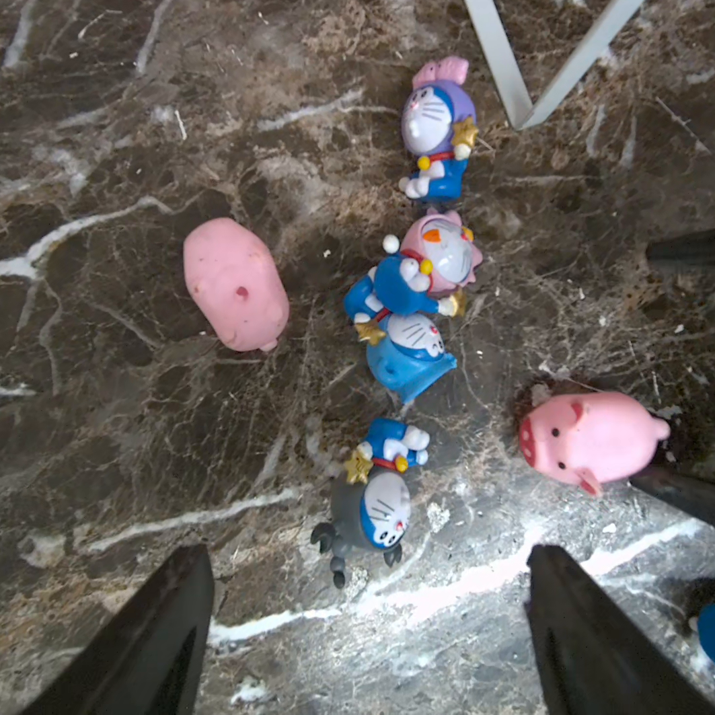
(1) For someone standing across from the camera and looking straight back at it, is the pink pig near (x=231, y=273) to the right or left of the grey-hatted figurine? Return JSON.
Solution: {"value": "right"}
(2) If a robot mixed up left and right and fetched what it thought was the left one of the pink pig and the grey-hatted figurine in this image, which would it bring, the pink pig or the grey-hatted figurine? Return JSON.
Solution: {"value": "the grey-hatted figurine"}
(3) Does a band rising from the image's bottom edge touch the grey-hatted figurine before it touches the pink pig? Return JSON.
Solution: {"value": "yes"}
